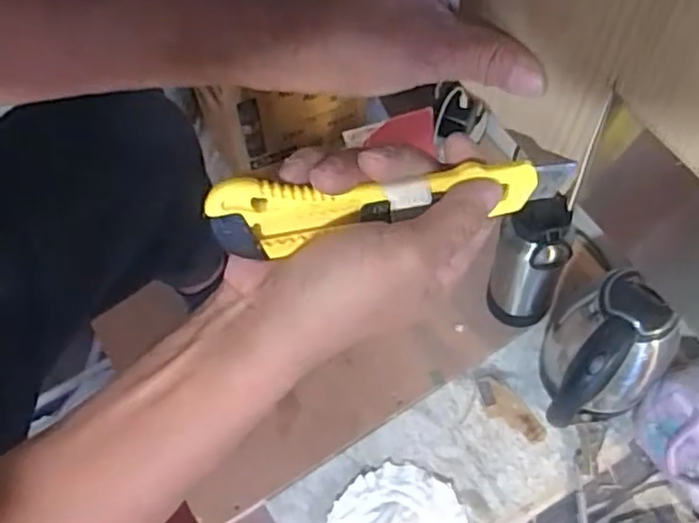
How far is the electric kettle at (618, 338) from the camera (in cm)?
81.9
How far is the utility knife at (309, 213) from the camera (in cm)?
28.5
